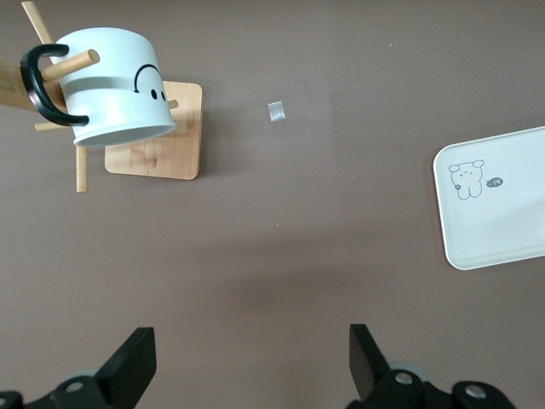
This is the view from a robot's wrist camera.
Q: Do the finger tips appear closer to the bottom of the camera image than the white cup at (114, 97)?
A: yes
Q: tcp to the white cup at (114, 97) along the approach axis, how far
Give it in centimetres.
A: 12.7 centimetres
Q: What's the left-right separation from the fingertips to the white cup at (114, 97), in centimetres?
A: left 12.6 centimetres
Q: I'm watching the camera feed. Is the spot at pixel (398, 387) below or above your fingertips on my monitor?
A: below
